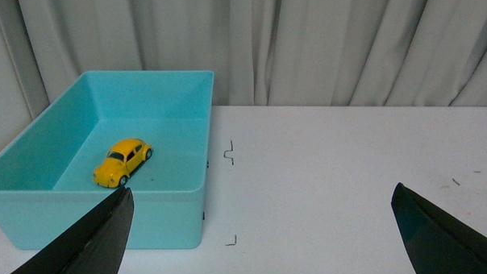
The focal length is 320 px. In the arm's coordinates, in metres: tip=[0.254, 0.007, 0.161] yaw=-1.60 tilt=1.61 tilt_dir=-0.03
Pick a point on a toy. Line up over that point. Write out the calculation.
Toy: at (129, 153)
Where the gripper would land: below the image
Gap right in the image ≈ -0.148 m
Gap up in the image ≈ 0.310 m
Image right, in the arm's axes = (cos(yaw), sin(yaw)) = (cos(-1.60), sin(-1.60)) = (-0.029, -1.000)
Image up, in the arm's axes = (-sin(yaw), cos(yaw)) = (1.000, -0.029)
Move = gap right × image right + gap up × image up = -0.148 × (-0.029, -1.000) + 0.310 × (1.000, -0.029) = (0.314, 0.139) m
Goal = tip + move = (0.254, 0.007) + (0.314, 0.139) = (0.568, 0.146) m
Distance to move = √(0.314² + 0.139²) = 0.343 m
Lined up before the move (within 0.02 m)? 0.343 ≥ 0.02, so no
